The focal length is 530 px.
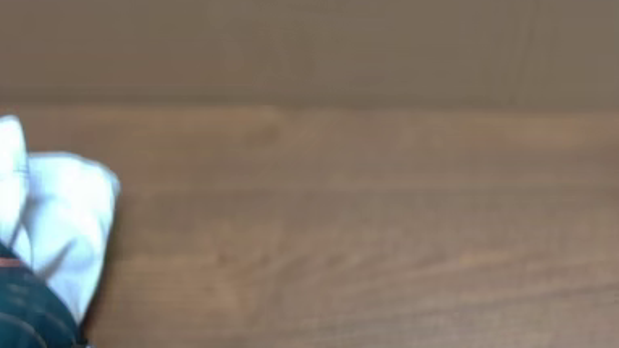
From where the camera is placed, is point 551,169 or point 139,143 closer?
point 551,169

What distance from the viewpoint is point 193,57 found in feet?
2.015

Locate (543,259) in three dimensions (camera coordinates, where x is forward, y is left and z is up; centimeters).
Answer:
(41.6, -19.4, -7.1)

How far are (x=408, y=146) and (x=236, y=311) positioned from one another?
10.64 inches

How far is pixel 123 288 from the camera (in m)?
0.409

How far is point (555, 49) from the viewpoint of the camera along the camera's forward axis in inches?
22.70

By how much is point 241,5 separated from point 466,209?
0.319 metres

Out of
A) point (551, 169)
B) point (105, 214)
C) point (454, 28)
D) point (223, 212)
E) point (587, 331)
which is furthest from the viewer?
point (454, 28)

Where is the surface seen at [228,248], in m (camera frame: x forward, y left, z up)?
(0.442, 0.066, -0.062)

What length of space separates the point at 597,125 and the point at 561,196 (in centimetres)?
16.2

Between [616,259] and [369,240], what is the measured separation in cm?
20.6

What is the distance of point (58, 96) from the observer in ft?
2.157

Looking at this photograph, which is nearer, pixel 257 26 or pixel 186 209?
pixel 186 209

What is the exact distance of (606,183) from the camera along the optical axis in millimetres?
496

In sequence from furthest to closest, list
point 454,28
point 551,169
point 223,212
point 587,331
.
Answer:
point 454,28, point 551,169, point 223,212, point 587,331

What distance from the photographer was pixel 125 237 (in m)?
0.458

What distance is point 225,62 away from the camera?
2.019 feet

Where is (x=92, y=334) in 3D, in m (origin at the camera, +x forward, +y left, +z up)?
(0.374, 0.149, -0.111)

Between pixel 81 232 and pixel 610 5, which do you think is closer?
pixel 81 232

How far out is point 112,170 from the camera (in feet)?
1.767

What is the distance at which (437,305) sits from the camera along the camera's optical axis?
38.3 centimetres

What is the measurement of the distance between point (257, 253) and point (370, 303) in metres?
0.105

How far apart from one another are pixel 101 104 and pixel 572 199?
54.1 centimetres
